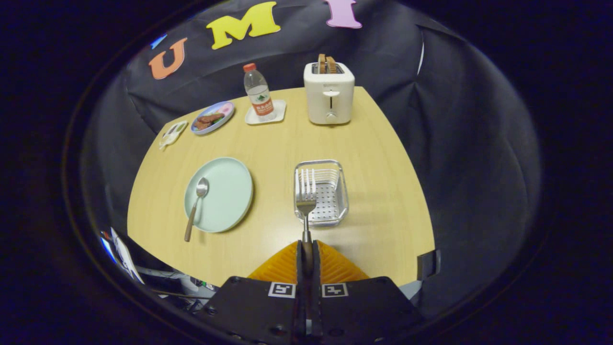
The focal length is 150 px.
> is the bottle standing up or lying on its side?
Standing upright
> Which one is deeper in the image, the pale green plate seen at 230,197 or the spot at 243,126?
the spot at 243,126
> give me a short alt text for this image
Robot gripper holding a fork over a breakfast table
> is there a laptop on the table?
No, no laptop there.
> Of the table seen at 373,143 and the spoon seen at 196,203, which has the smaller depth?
the spoon
